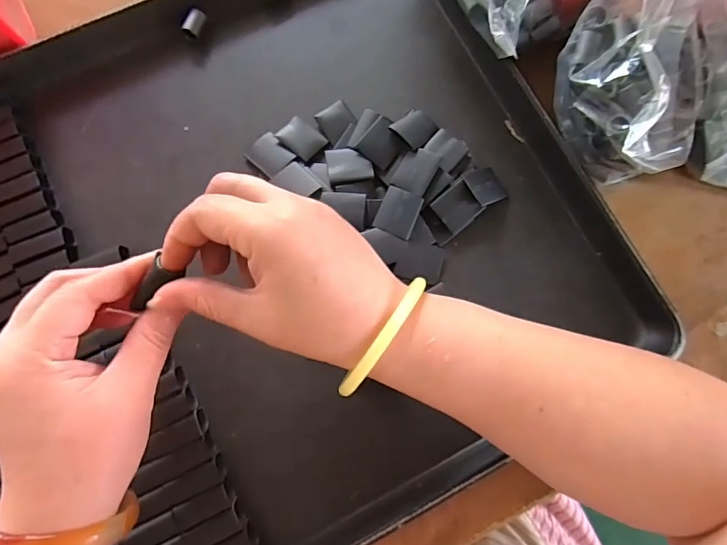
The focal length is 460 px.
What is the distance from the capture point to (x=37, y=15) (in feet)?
1.24

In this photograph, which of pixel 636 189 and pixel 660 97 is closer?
pixel 660 97

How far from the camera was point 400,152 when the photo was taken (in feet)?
1.07

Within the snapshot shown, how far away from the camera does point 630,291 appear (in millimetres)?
296

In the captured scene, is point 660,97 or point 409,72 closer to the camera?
point 660,97

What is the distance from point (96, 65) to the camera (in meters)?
0.36

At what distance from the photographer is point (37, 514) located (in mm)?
213

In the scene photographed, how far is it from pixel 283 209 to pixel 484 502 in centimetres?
23.1

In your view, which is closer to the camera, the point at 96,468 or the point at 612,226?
the point at 96,468

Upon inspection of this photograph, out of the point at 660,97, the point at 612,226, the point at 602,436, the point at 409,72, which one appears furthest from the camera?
the point at 409,72

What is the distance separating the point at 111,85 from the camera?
0.36m

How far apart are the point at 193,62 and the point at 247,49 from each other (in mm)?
42

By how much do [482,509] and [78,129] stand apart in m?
0.39

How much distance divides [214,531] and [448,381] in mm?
173

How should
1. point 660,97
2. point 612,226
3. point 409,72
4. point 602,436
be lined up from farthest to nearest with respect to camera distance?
point 409,72, point 612,226, point 660,97, point 602,436

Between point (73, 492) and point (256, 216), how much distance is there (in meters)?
0.14

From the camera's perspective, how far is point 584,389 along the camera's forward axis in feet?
0.71

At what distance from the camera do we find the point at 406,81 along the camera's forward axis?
0.35 metres

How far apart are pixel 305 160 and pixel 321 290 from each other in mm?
156

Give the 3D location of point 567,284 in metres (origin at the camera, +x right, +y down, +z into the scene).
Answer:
(0.143, 0.009, 0.312)

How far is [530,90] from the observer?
0.32 meters

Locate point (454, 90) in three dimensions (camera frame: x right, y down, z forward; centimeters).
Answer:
(7.0, -13.8, 34.8)

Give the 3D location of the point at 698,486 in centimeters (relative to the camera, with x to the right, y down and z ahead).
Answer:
(15.8, 10.1, 20.5)
